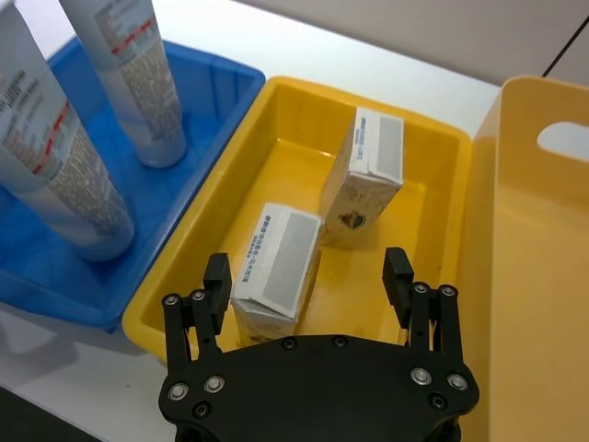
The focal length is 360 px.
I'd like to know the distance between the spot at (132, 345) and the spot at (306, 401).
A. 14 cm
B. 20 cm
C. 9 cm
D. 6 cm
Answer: B
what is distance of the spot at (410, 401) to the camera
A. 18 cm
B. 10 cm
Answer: B
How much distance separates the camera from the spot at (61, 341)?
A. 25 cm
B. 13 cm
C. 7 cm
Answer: A
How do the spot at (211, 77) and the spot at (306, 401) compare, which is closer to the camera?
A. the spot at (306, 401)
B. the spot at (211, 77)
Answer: A
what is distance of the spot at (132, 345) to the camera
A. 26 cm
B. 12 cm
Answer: A
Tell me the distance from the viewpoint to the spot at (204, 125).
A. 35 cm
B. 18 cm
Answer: A
